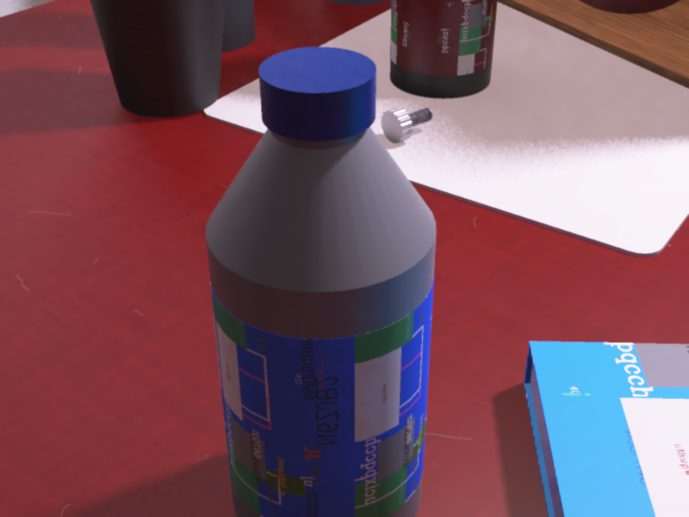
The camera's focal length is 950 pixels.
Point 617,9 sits 27 in from the camera.
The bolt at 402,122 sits 21 in from the camera.
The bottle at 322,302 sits 10 in from the camera.
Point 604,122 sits 22 in from the camera.
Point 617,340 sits 16 in from the camera.
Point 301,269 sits 10 in from the camera.
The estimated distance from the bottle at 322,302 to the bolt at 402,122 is 12 in.
